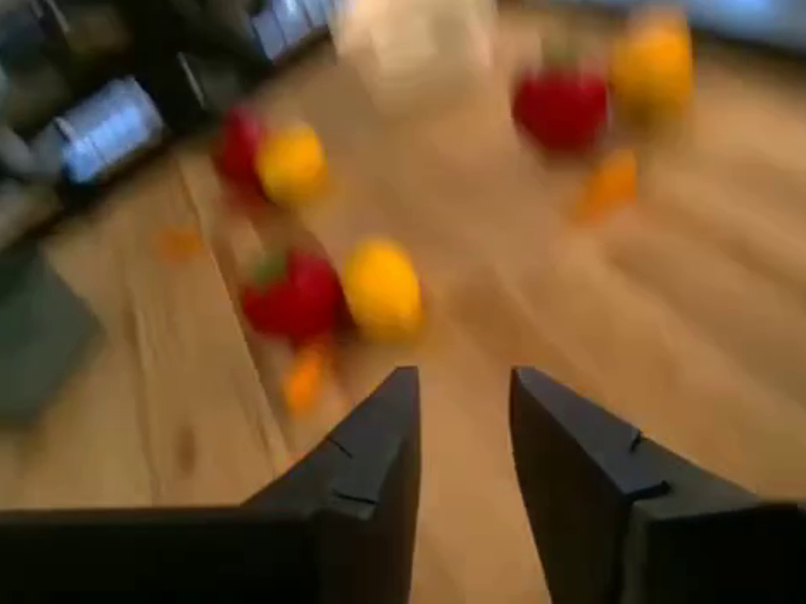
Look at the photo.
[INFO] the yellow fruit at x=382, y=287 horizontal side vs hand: left
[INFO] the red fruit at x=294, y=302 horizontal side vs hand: left
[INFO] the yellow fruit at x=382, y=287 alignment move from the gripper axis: 3.4 cm to the left and 5.6 cm down
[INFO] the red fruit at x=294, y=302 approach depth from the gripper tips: 22.4 cm
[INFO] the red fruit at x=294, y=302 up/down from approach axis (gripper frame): 6.9 cm down
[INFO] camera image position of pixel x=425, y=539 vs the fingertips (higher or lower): lower
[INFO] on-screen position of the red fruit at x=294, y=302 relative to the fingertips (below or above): above
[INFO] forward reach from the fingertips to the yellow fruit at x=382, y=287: 21.6 cm
